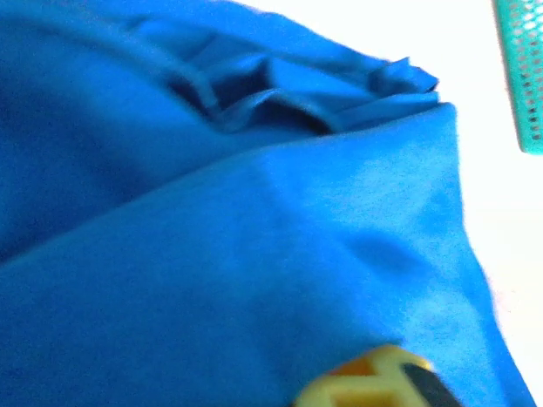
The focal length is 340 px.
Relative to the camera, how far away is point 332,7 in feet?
0.76

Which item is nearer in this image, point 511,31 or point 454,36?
point 454,36

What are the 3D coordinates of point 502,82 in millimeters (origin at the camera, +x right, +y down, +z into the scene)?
(282, -148, 407)

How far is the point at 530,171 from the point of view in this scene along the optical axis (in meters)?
0.43

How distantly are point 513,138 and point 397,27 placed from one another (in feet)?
0.78

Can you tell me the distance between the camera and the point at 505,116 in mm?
398

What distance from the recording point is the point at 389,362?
0.209 ft

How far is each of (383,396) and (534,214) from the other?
47.6cm

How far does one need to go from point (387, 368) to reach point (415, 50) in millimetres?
300

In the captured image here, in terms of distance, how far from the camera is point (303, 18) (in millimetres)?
214

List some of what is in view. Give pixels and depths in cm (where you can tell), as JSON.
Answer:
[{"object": "basket", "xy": [528, 71], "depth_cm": 39.1}, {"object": "t-shirt", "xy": [256, 254]}]

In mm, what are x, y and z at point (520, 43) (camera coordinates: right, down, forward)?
(296, -190, 395)

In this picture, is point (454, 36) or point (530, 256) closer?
point (454, 36)

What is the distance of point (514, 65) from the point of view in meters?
0.40

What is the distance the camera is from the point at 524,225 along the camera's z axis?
15.47 inches

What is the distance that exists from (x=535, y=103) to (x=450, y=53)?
0.482 feet

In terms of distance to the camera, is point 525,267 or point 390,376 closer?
point 390,376

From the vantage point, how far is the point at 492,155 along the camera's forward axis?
364 mm
